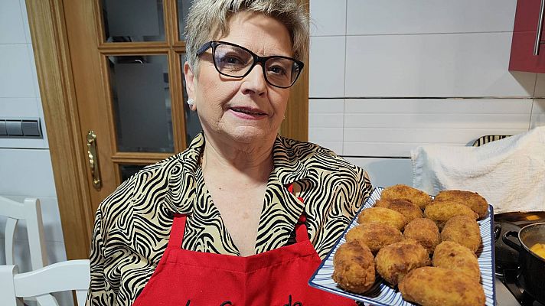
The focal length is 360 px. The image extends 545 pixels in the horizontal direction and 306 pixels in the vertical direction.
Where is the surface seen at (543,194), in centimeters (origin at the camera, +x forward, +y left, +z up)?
(118, -88, -14)

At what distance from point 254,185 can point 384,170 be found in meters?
0.78

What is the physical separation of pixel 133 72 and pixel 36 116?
0.49m

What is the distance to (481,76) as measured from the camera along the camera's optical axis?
1.37 m

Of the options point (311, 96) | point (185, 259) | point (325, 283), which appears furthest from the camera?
point (311, 96)

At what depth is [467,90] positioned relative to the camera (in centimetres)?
139

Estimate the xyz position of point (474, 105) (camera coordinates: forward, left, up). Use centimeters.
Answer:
(140, -78, 19)

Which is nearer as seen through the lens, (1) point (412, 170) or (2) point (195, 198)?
(2) point (195, 198)

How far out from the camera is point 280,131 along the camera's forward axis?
61.6 inches

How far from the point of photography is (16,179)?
1.77m

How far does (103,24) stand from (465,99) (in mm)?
1554

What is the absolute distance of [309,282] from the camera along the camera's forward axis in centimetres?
50

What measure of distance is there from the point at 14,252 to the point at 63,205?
0.39m

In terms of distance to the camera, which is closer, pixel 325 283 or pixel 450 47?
pixel 325 283

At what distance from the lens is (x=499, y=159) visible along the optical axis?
1205 millimetres

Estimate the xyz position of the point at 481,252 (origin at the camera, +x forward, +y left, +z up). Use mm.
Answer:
(564, -325, -154)

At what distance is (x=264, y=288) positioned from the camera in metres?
0.78

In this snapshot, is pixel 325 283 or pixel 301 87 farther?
pixel 301 87

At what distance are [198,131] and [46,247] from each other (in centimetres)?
92

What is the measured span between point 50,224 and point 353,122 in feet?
5.05

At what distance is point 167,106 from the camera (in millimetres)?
1673

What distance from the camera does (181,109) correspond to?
65.2 inches

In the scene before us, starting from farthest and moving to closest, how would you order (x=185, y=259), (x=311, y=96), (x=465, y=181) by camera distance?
(x=311, y=96) > (x=465, y=181) > (x=185, y=259)
